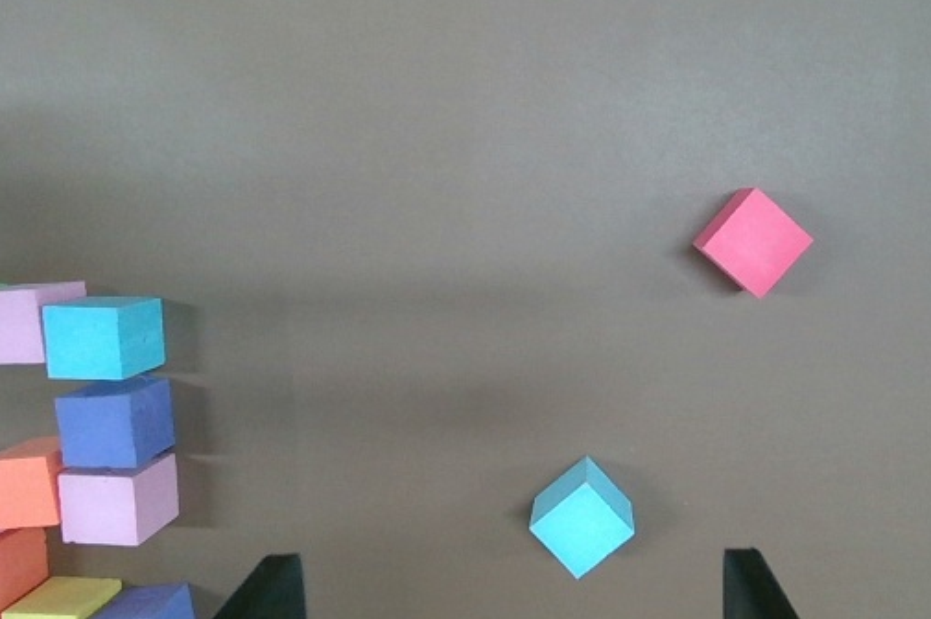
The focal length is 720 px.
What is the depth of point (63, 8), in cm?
57.9
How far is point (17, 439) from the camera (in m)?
0.636
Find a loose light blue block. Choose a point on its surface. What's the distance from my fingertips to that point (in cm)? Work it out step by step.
Where the fingertips would meet: at (515, 560), depth ≈ 16.4 cm
Loose light blue block: at (581, 518), depth ≈ 56.3 cm
Ahead = object depth - fingertip depth = 56.3 - 16.4 = 39.9 cm
Right of the fingertips ≈ 2.6 cm
Down from the fingertips ≈ 11.2 cm
Total distance = √(ahead² + right² + down²) = √(39.9² + 2.6² + 11.2²) = 41.5 cm
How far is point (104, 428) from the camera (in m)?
0.563
